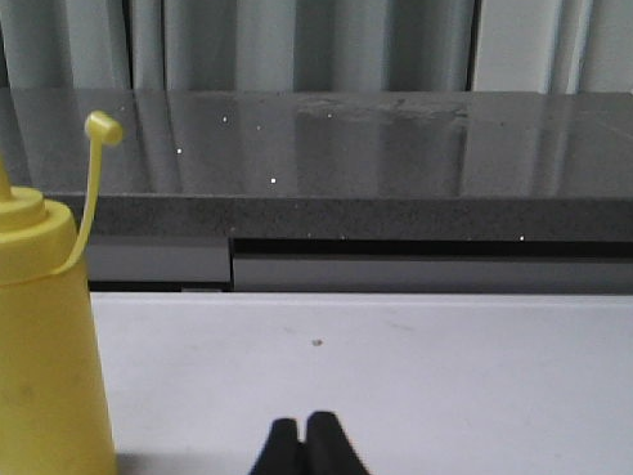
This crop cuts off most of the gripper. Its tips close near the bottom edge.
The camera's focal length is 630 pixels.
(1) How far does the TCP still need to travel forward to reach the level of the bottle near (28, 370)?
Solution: 16.7 centimeters.
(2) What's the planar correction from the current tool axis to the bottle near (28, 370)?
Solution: 13.2 centimeters left; 6.8 centimeters down.
